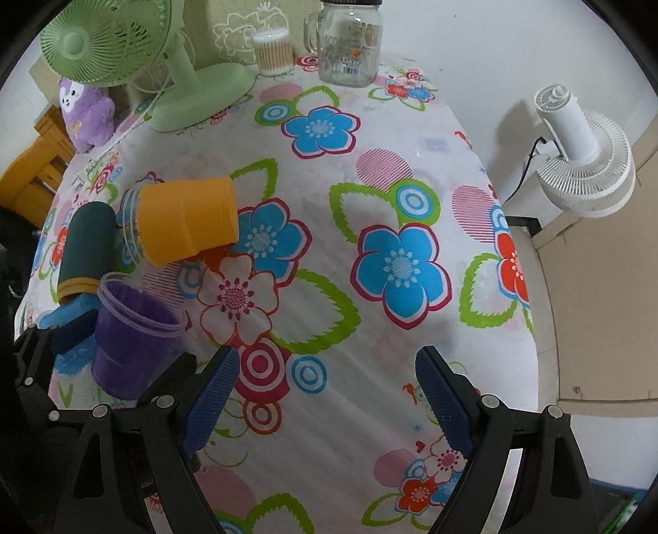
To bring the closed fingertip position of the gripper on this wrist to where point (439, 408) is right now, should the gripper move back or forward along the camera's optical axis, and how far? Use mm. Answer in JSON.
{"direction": "back", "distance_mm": 42}

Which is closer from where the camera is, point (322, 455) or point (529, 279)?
point (322, 455)

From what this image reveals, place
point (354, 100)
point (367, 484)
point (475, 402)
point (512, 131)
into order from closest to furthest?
point (475, 402) < point (367, 484) < point (354, 100) < point (512, 131)

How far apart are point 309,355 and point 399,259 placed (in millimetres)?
100

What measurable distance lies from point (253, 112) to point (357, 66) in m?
0.144

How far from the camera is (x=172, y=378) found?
110mm

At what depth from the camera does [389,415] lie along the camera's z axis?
158 mm

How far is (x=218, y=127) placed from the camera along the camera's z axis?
24.8 cm

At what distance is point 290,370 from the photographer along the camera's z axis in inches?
6.69

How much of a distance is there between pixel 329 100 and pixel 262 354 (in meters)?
0.294

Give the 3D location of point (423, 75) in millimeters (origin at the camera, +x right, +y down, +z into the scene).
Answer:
(155, -331, 283)

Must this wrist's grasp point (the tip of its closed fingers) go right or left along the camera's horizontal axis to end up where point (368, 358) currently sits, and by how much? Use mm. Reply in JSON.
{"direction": "right", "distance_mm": 28}

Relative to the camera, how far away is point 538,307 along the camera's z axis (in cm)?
88.1

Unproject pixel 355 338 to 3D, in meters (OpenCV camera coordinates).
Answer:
(0.020, 0.041, 0.175)

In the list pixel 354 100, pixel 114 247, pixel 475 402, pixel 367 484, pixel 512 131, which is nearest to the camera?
pixel 475 402

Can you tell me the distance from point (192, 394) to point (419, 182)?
23.5cm

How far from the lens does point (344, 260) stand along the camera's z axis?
0.193 metres

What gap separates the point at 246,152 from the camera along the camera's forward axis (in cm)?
23.1

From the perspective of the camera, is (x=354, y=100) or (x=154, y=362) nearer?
(x=154, y=362)

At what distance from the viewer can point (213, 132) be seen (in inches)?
9.69

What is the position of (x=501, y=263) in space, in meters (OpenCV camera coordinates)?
(0.157, -0.016, 0.189)

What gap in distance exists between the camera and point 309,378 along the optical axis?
168mm

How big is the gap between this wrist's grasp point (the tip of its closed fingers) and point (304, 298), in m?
0.063

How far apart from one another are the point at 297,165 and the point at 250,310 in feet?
0.461

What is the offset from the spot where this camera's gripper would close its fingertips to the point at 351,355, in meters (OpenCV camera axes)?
(0.016, 0.015, 0.043)

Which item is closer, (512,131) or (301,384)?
(301,384)

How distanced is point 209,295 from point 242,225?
0.065 metres
